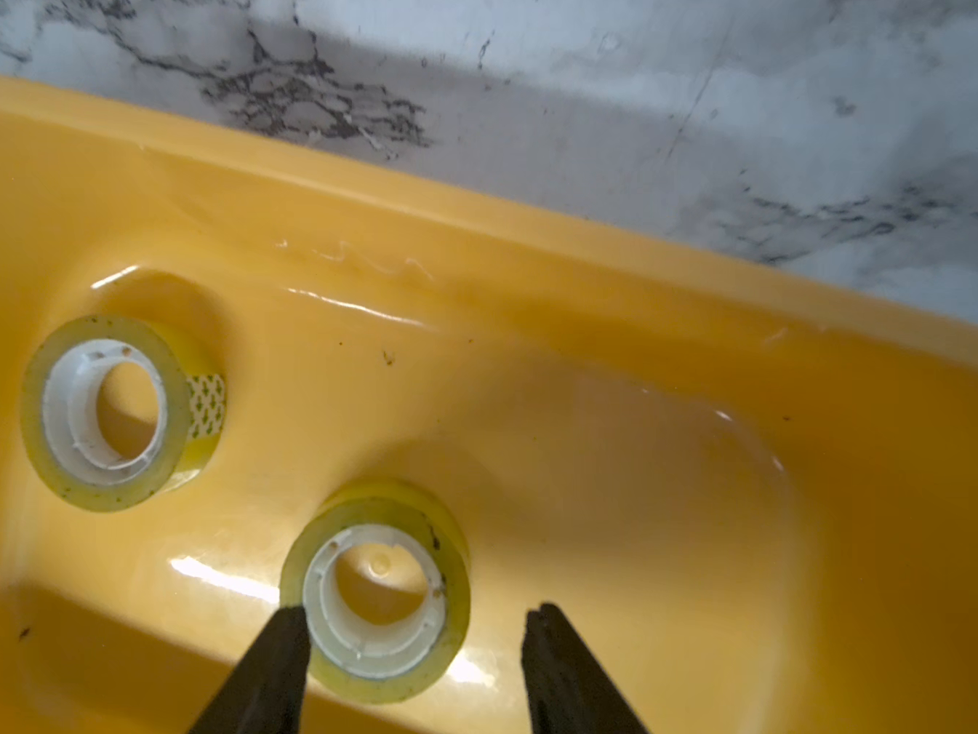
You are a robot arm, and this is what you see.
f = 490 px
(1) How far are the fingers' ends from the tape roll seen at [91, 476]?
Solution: The fingertips are 0.096 meters from the tape roll seen at [91, 476].
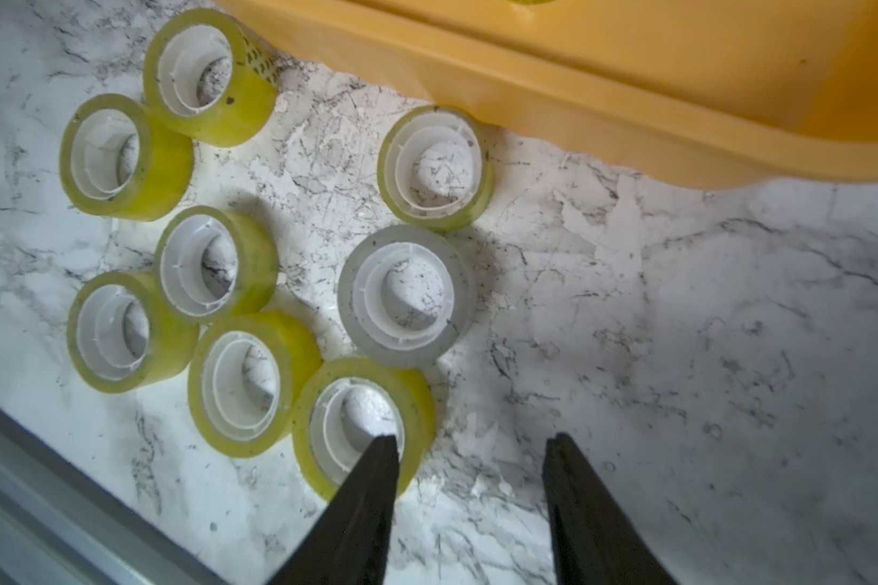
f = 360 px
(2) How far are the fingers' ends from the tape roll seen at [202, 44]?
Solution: The fingertips are 0.186 meters from the tape roll seen at [202, 44].
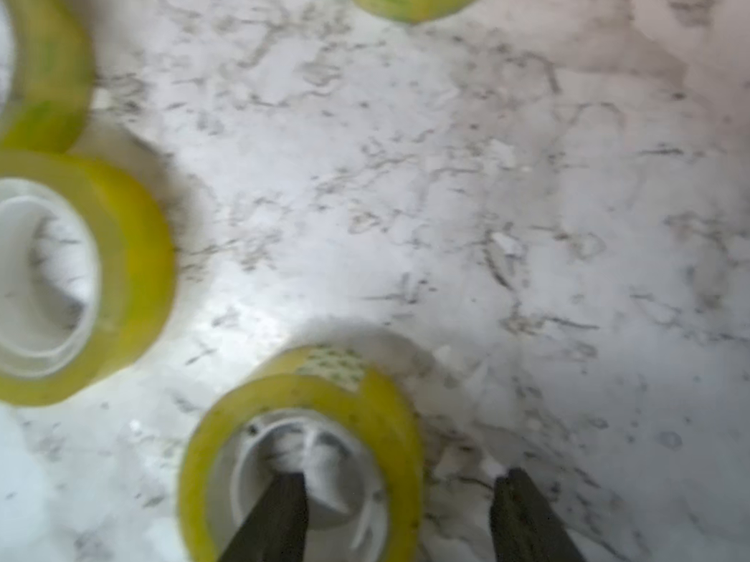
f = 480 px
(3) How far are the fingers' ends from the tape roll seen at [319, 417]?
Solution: The fingertips are 0.025 meters from the tape roll seen at [319, 417].
